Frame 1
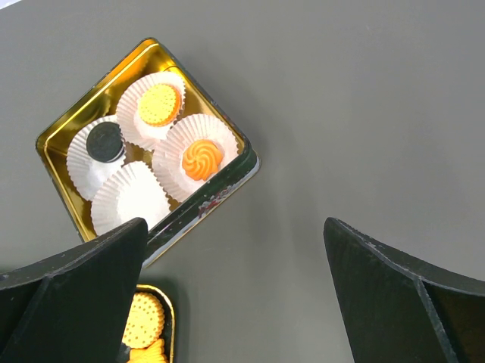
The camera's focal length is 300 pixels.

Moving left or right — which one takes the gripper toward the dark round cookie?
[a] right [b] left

[b]

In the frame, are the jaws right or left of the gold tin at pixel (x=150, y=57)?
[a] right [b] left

[a]

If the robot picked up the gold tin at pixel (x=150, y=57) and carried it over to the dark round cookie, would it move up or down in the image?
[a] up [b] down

[b]

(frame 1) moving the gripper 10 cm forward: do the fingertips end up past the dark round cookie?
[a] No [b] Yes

[a]

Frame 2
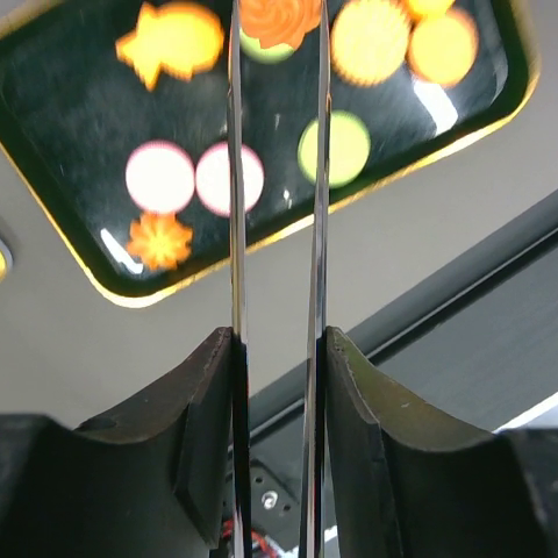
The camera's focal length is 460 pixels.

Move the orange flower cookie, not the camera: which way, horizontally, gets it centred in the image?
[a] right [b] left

[a]

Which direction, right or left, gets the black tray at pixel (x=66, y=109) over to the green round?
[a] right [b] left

[a]

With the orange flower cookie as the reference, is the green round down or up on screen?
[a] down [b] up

[b]

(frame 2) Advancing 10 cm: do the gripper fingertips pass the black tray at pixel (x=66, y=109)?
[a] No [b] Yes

[a]

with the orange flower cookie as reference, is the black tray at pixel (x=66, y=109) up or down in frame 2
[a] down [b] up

[b]

